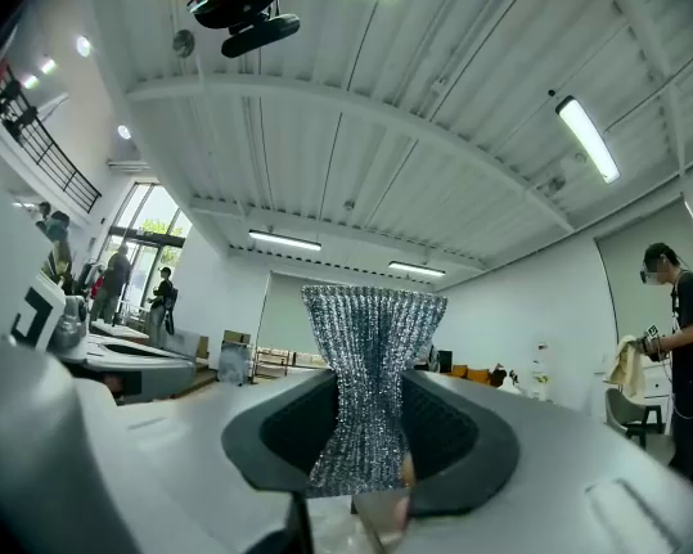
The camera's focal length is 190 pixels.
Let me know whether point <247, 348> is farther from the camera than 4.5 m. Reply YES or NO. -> NO
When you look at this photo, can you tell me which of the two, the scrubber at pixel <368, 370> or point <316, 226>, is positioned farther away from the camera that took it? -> point <316, 226>
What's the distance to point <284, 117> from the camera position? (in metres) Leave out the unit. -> 1.378
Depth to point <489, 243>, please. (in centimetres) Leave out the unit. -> 271.9
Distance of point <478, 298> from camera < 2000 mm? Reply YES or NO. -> NO
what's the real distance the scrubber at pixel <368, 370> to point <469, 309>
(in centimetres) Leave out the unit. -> 443.5
